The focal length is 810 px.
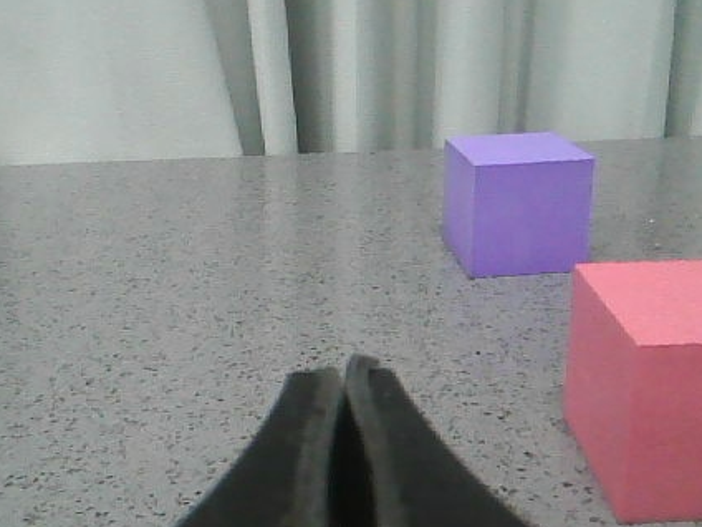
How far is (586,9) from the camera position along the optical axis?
64.7 centimetres

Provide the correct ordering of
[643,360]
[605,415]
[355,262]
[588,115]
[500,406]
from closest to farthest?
[643,360], [605,415], [500,406], [355,262], [588,115]

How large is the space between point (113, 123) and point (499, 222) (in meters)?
0.361

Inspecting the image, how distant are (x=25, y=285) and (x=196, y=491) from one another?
0.205 metres

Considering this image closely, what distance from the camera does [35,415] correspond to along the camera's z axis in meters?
0.303

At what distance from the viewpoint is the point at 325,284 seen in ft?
1.346

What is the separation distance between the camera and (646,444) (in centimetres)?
23.5

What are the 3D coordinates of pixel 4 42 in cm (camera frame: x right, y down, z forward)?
(-26.1, -16.7, 60.6)

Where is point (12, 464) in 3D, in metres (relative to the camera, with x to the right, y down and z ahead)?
(-0.114, 0.067, 0.275)

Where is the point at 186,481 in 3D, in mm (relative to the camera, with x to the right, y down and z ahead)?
(-53, 70, 266)

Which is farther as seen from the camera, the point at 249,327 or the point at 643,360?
the point at 249,327

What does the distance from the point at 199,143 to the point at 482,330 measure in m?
0.364

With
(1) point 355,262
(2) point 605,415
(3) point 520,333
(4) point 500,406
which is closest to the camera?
(2) point 605,415

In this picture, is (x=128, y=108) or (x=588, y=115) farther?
(x=588, y=115)

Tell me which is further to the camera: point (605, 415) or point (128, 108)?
point (128, 108)

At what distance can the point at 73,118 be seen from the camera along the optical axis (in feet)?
2.076

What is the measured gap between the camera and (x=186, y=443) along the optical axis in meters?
0.285

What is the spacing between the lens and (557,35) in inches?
26.02

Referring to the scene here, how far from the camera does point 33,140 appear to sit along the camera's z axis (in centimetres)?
63.6

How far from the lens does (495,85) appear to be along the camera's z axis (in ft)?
2.179

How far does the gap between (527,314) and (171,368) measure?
16.1cm

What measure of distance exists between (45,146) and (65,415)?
392 millimetres

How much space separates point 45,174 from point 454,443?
0.440 meters
